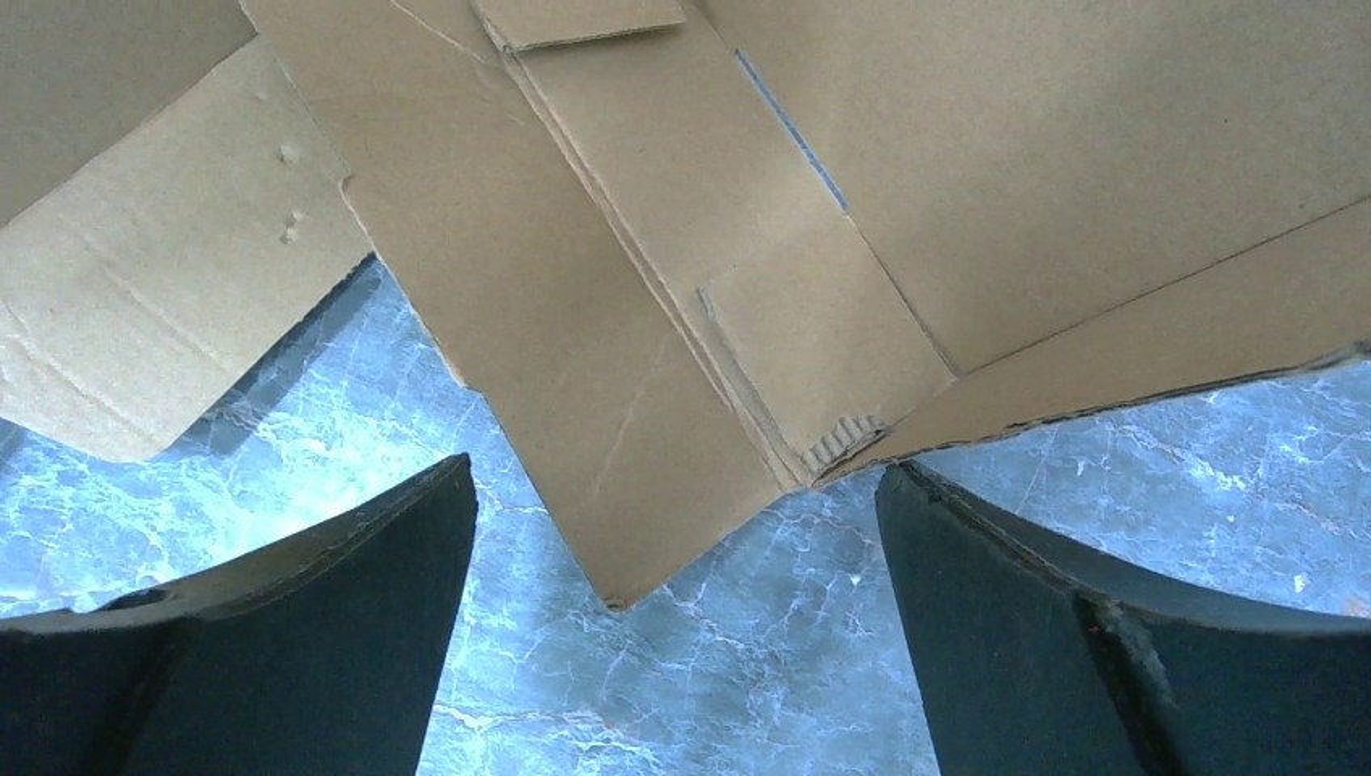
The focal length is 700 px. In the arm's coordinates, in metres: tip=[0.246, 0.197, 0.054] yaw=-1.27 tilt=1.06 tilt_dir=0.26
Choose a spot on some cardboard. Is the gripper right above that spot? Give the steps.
Cardboard: at (183, 249)
Where the gripper would land: (665, 479)
Offset right in the image ≈ -0.131 m
Offset up in the image ≈ 0.061 m
Image right, in the arm's axes = (cos(yaw), sin(yaw)) = (cos(-1.27), sin(-1.27)) = (0.296, -0.955)
Image up, in the arm's axes = (-sin(yaw), cos(yaw)) = (0.955, 0.296)
Move = offset right · image right + offset up · image up = -0.131 · (0.296, -0.955) + 0.061 · (0.955, 0.296) = (0.019, 0.143) m
New position = tip + move = (0.246, 0.197) + (0.019, 0.143) = (0.265, 0.340) m
Length of the move = √(0.019² + 0.143²) = 0.144 m
Lined up (within 0.02 m)? 0.144 ≥ 0.02, so no
